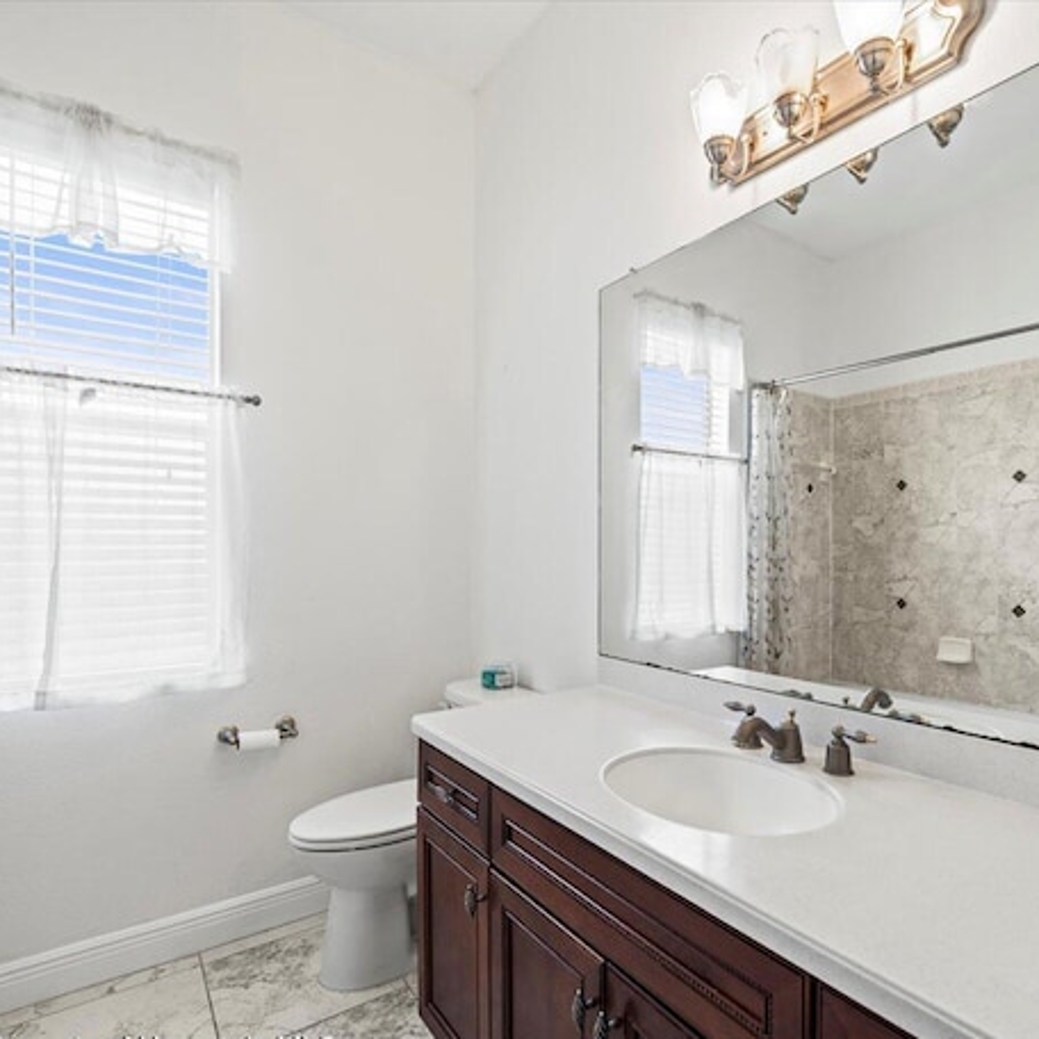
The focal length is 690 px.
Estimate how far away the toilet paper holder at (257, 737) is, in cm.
212.3
